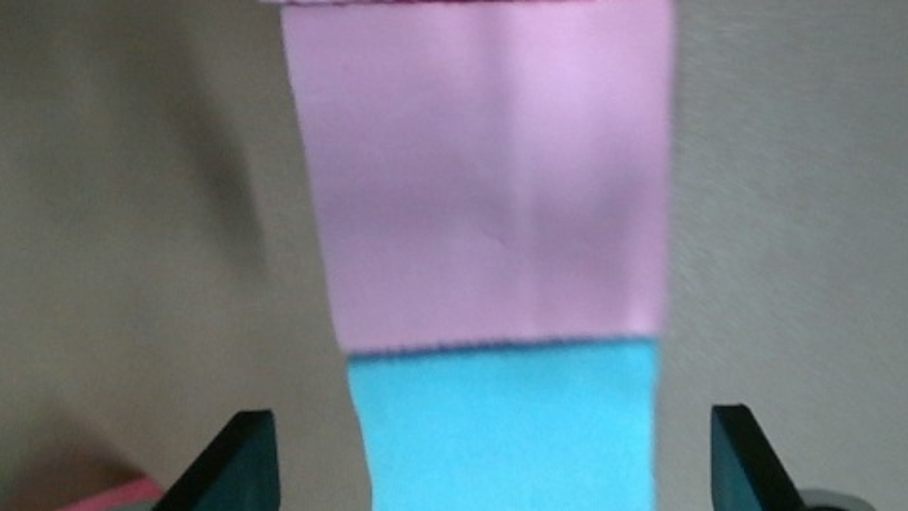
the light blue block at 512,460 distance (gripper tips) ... 2.2 cm.
